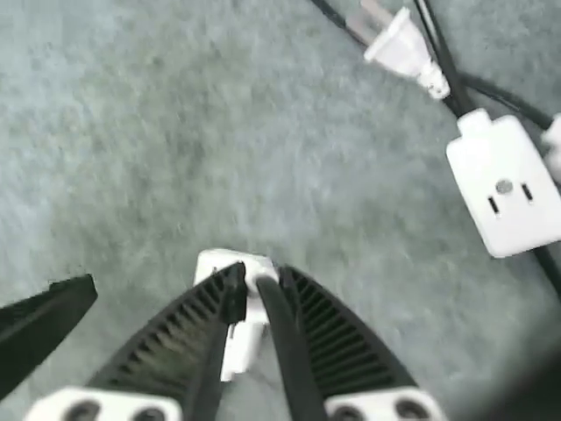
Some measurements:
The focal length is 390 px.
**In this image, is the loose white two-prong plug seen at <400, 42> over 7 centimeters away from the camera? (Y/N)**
Y

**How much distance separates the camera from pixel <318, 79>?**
Maybe 19.1 centimeters.

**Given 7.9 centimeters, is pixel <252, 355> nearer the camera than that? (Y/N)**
N

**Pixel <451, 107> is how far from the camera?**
I'd say 17.8 centimeters.

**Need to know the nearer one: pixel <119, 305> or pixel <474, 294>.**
Pixel <474, 294>, it seems.

